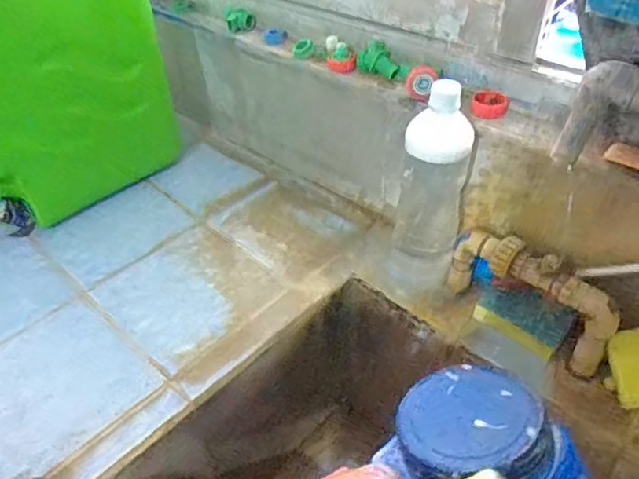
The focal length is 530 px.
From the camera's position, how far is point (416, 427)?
0.437m

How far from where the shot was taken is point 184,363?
0.633 metres

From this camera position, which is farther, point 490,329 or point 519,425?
point 490,329

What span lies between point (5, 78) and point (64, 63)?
3.03 inches

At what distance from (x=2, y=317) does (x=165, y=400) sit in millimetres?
311

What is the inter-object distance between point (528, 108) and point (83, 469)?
2.093 feet

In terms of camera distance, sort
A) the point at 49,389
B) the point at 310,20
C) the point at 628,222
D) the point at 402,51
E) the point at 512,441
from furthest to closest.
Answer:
the point at 310,20 > the point at 402,51 > the point at 49,389 > the point at 628,222 > the point at 512,441

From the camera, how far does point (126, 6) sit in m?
0.748

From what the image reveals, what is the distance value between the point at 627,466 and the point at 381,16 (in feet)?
1.986

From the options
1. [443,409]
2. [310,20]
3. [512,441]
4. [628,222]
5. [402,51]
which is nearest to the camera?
[512,441]

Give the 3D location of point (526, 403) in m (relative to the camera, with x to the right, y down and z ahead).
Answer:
(0.166, 0.132, 0.428)

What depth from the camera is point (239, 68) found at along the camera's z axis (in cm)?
89.4

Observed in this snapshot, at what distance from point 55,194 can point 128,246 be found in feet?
0.526

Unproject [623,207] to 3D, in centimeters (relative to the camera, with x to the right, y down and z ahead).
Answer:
(30.7, -3.2, 54.0)

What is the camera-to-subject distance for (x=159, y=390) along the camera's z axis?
609 mm

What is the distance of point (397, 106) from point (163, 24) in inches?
22.85

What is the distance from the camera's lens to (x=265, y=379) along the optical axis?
26.97 inches

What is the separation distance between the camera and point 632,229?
54.4 centimetres

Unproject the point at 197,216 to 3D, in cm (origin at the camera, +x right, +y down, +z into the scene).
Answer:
(-19.5, -3.7, 85.2)

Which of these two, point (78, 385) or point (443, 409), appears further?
point (78, 385)

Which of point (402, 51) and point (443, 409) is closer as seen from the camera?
point (443, 409)

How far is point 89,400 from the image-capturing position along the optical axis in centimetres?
60.8

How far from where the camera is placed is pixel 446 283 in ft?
2.301
